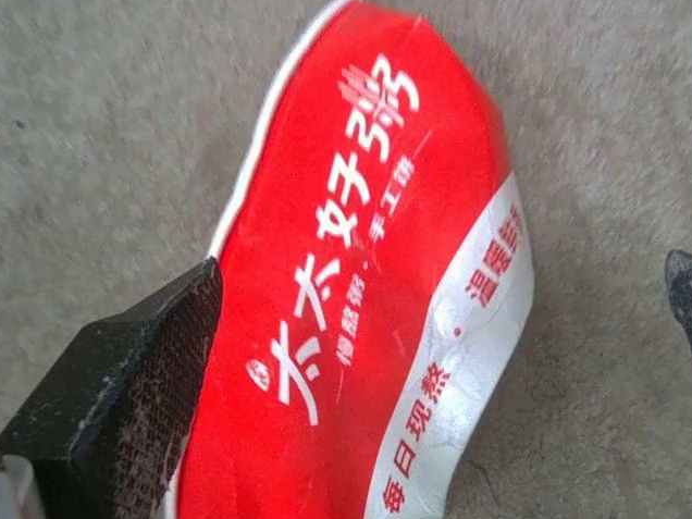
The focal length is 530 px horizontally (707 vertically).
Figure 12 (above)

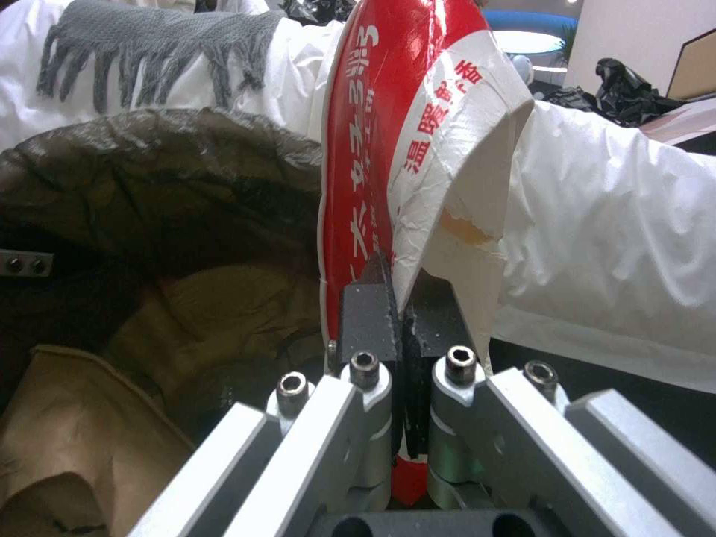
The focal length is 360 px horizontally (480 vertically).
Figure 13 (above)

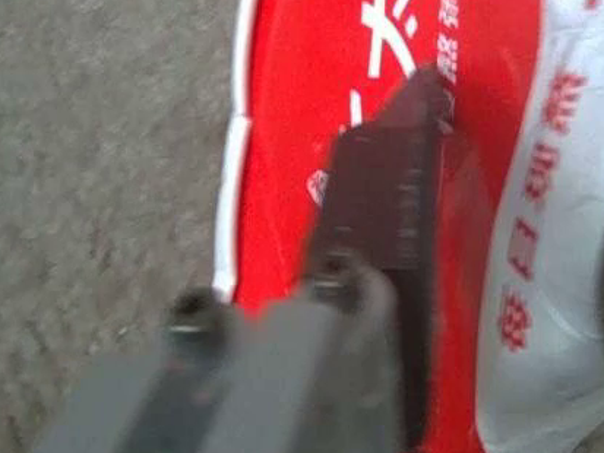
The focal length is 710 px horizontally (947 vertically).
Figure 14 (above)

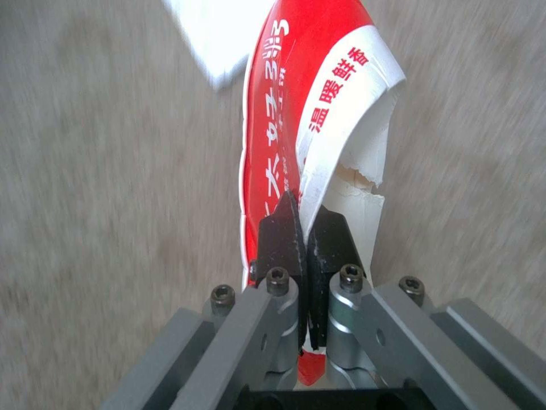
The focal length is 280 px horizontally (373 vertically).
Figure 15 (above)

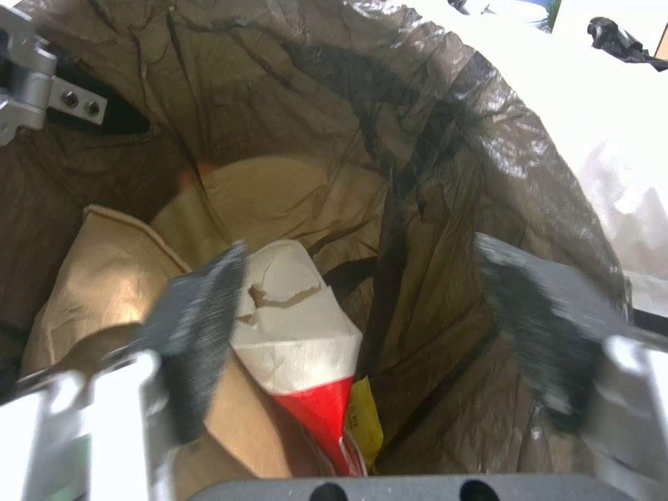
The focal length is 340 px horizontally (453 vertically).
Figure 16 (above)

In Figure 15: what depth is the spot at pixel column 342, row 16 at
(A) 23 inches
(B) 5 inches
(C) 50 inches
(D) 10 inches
(B)
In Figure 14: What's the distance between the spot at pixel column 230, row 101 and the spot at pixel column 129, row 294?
2 inches
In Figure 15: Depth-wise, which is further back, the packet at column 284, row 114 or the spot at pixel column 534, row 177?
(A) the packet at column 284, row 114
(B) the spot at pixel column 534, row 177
(B)
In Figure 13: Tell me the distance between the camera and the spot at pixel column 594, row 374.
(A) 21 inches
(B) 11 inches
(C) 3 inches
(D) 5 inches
(A)
